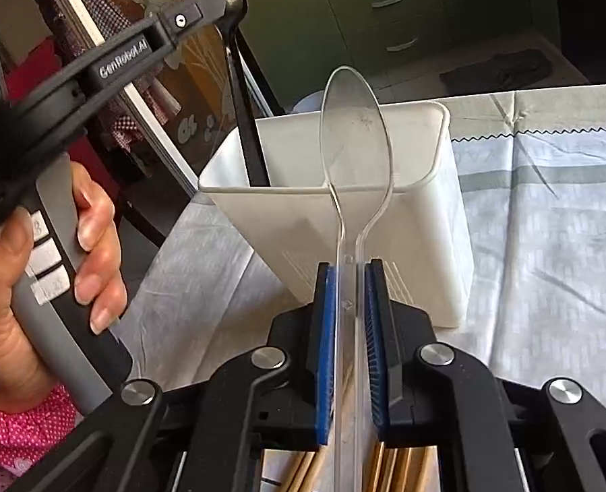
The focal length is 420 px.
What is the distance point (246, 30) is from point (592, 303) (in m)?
1.70

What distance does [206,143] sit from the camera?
1.20 m

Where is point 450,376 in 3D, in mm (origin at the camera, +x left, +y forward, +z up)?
(-27, 73, -26)

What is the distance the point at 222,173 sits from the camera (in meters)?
0.25

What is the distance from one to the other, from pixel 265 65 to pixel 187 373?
1.64 metres

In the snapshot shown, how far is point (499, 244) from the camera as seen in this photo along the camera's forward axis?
306 mm

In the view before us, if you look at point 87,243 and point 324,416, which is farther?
point 87,243

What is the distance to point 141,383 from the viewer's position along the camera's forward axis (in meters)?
0.08

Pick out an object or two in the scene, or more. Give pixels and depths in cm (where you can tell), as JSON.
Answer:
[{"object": "white utensil bin", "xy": [414, 218], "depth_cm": 18.7}, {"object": "clear plastic spoon", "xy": [355, 164]}, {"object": "black fork", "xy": [239, 83]}]

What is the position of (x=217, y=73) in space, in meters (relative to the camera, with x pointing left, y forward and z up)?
(0.318, 1.375, 0.606)

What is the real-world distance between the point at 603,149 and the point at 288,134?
11.50 inches

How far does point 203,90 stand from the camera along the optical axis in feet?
4.10

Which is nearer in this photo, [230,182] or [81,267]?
[81,267]

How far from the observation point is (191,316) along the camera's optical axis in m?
0.40

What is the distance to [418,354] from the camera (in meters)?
0.08

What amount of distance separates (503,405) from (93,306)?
0.541ft

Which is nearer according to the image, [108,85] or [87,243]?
[108,85]

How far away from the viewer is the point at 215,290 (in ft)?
1.35
